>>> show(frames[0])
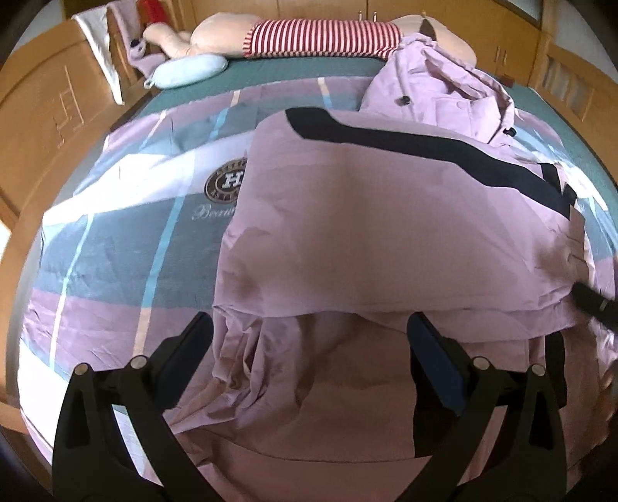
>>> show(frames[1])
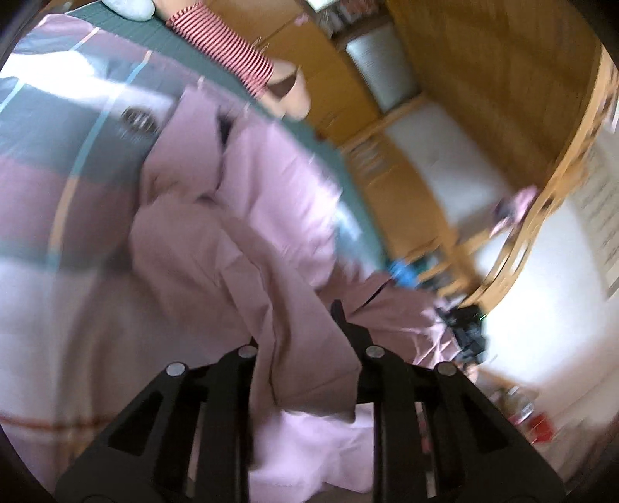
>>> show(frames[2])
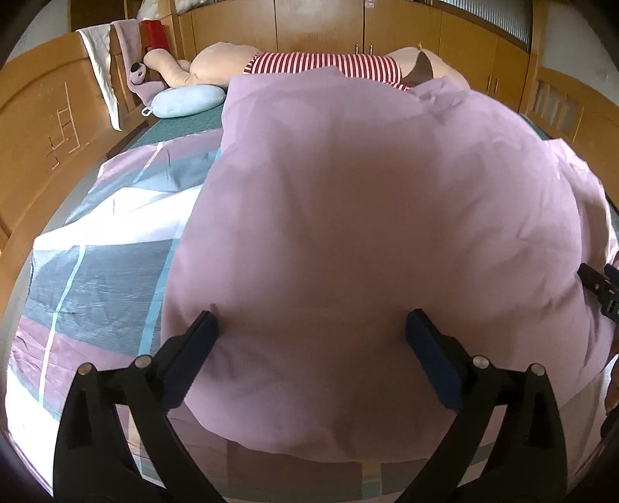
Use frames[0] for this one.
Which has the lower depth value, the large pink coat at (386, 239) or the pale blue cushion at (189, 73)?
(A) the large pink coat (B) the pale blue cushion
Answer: (A)
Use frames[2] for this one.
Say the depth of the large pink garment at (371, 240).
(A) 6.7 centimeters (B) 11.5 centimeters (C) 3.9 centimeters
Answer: (B)
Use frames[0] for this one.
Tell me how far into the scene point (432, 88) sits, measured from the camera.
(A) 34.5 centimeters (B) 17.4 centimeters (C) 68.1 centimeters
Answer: (A)
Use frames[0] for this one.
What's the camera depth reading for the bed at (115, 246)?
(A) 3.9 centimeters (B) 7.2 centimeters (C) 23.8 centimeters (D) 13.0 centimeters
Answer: (C)
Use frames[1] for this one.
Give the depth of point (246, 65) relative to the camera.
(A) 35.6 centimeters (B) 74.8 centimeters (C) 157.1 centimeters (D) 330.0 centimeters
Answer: (B)
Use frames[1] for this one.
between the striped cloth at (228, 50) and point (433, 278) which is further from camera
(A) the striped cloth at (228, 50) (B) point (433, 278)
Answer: (B)
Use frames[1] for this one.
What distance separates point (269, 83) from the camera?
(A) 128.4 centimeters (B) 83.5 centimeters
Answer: (B)
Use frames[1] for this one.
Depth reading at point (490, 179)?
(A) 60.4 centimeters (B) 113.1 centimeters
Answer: (B)
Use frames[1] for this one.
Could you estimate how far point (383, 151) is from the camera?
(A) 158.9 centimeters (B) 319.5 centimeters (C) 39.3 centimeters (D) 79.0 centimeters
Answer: (A)
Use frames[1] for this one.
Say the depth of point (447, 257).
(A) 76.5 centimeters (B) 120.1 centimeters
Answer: (B)
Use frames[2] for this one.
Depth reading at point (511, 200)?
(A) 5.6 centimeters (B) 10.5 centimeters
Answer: (B)
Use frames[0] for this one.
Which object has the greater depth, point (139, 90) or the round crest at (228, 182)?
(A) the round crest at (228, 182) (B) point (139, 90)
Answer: (B)
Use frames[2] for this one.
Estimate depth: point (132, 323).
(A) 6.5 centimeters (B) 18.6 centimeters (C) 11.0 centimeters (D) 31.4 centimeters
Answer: (B)
